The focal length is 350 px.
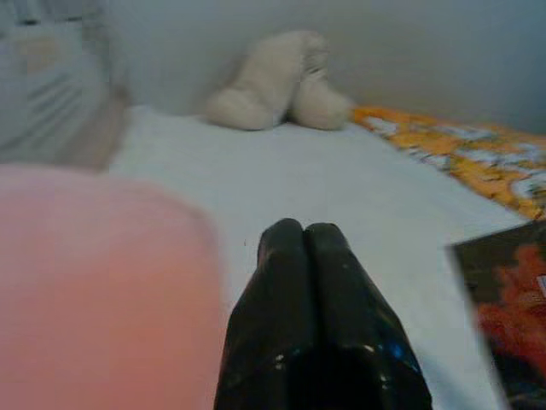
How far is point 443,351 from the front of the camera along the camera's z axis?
1.161ft

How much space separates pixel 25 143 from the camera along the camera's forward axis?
0.46 m

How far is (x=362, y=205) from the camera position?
652 mm

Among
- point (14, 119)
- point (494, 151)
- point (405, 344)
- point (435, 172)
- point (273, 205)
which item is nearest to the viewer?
point (405, 344)

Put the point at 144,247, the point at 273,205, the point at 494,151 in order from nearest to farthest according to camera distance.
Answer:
1. the point at 144,247
2. the point at 273,205
3. the point at 494,151

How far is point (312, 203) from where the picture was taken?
0.63m

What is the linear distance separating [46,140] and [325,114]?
77.8 centimetres

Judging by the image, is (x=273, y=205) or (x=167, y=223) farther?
(x=273, y=205)

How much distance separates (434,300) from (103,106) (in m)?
0.87

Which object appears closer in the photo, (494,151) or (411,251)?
(411,251)

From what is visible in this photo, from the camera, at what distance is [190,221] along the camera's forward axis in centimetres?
32.5

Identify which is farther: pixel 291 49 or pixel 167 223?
pixel 291 49

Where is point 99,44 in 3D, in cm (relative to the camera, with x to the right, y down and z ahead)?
(-47.3, -42.7, 93.0)

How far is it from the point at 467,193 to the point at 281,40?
68.0 centimetres

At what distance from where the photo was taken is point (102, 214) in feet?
0.84

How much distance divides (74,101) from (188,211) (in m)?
0.52

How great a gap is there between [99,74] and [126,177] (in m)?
0.43

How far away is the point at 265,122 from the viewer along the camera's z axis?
1058mm

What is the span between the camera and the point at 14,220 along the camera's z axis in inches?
8.59

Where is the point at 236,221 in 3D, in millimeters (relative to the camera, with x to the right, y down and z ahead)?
(-61, 26, 540)

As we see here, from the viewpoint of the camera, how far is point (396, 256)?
0.51 metres

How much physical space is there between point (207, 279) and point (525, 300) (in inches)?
8.62

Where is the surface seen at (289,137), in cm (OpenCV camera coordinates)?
(3.7, -19.1, 98.9)
